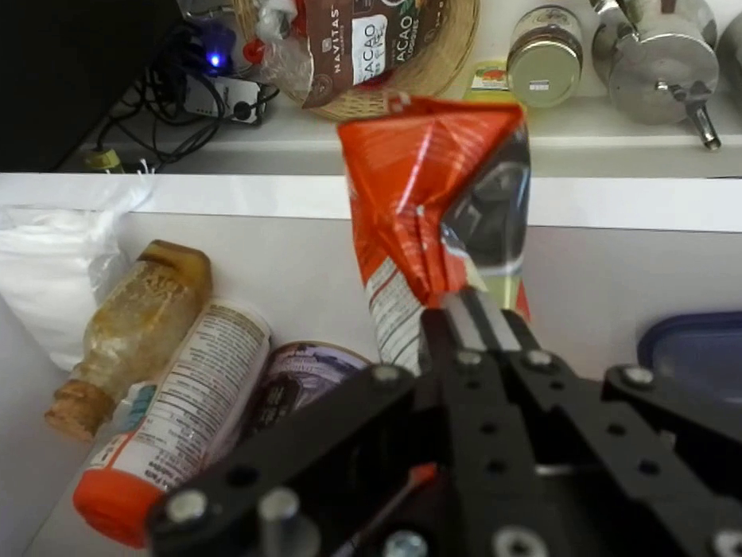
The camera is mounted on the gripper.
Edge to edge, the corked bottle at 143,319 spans 46 millimetres.
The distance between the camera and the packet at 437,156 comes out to 188 millimetres.
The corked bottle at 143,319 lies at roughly 313 millimetres from the camera.
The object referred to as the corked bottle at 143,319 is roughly 118 millimetres long.
